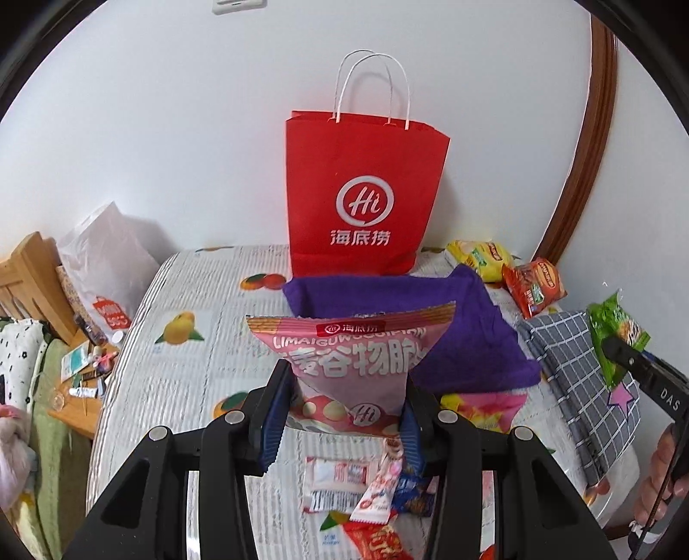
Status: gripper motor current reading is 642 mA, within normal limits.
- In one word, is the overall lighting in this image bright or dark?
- Bright
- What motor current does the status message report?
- 642 mA
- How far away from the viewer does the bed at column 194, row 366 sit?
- 31.6 centimeters from the camera.
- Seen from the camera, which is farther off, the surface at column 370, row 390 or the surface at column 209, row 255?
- That would be the surface at column 209, row 255.
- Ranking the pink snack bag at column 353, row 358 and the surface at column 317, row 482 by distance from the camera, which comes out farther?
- Farther: the surface at column 317, row 482
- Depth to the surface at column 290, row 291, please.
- I'd estimate 39.1 centimeters.
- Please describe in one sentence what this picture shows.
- A black gripper holds a pink snack bag above a table with a fruit-patterned cover, on which there are a red paper bag, a folded purple cloth and several packaged snacks.
